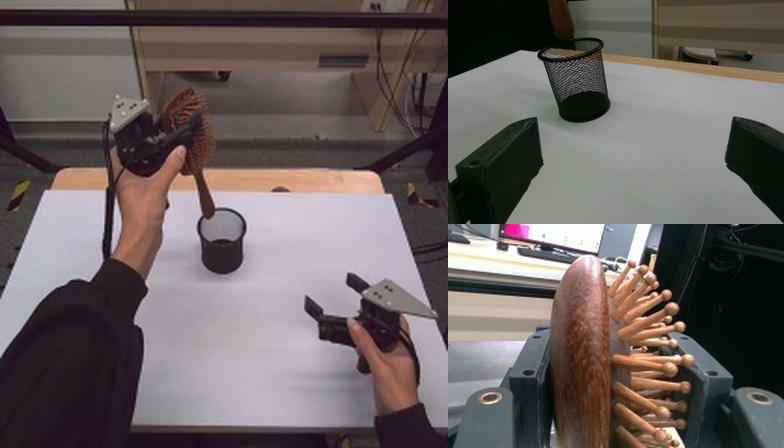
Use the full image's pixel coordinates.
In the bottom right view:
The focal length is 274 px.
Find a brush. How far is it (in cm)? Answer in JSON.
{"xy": [580, 374], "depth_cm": 7.4}
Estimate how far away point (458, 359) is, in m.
1.742
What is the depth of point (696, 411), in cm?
8.3
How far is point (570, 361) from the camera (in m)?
0.076
